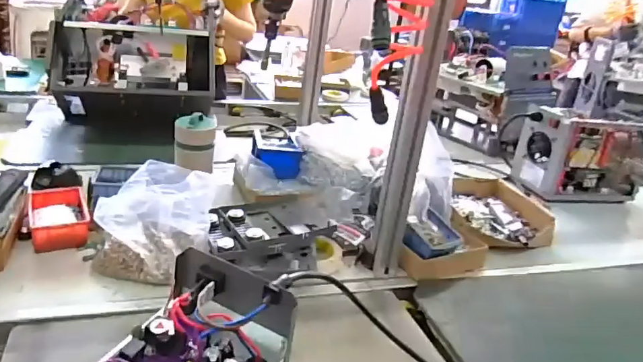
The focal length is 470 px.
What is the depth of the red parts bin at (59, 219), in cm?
87.0
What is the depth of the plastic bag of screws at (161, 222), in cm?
75.3
